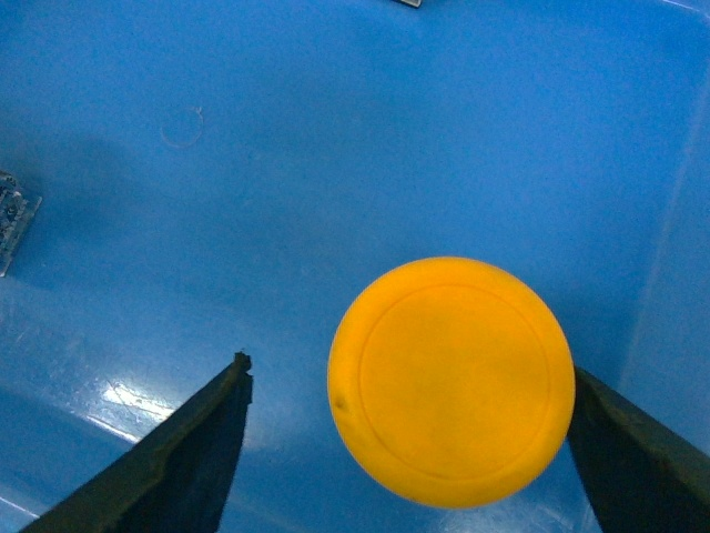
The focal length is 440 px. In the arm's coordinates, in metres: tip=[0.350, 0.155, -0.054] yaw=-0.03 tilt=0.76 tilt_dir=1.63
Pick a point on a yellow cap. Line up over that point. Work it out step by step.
Yellow cap: pixel (452, 381)
Where the gripper would land: (401, 377)
Offset right in the picture ~ 0.008 m
Offset up in the picture ~ -0.001 m
Picture right, in the arm's axes = (cos(yaw), sin(yaw)) = (cos(-0.03), sin(-0.03)) = (1.000, -0.030)
Picture up, in the arm's axes = (-sin(yaw), cos(yaw)) = (0.030, 1.000)
Move = offset right * picture right + offset up * picture up = 0.008 * (1.000, -0.030) + (-0.001) * (0.030, 1.000) = (0.008, -0.001) m
Target = tip + move = (0.350, 0.155) + (0.008, -0.001) = (0.358, 0.154) m
Distance to move = sqrt(0.008**2 + (-0.001)**2) = 0.008 m
Lined up before the move (within 0.02 m)? 0.008 < 0.02, so yes
